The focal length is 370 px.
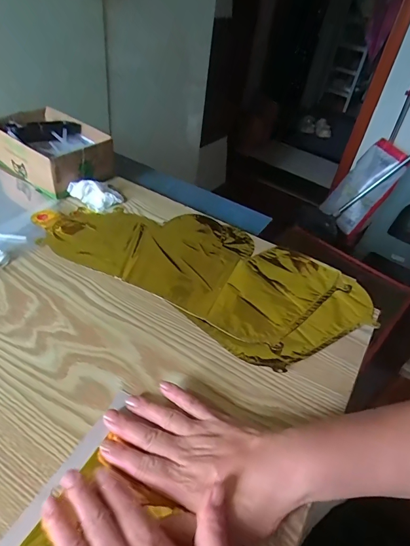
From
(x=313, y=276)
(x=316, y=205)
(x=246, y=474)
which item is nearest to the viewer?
(x=246, y=474)

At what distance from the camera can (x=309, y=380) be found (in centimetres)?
39.0

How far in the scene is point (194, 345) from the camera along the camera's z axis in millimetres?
410

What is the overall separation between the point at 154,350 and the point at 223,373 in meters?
0.08

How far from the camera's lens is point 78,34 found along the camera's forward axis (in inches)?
37.63

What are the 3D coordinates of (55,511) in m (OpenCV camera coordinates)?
(-0.108, 0.172, 0.265)

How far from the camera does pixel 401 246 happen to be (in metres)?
1.88

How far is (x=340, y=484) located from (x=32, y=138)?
643 mm

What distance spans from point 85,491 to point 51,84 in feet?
3.84

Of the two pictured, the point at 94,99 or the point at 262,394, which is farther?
the point at 94,99

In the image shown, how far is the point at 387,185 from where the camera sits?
200.3 cm

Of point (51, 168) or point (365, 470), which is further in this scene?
point (51, 168)

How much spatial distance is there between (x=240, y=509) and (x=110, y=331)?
8.78 inches

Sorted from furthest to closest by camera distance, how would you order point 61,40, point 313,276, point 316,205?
point 316,205 > point 61,40 > point 313,276

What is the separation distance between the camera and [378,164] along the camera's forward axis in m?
1.95

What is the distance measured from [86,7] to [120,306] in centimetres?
82.6

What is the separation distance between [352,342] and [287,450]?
201 millimetres

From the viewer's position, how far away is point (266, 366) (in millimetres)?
394

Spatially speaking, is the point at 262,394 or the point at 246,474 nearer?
the point at 246,474

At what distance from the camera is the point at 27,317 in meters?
0.41

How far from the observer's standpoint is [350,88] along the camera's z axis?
2.36 metres

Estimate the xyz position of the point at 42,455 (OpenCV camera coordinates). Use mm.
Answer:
(-136, 154, 310)

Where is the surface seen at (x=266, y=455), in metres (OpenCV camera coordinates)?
(0.046, 0.138, 0.278)
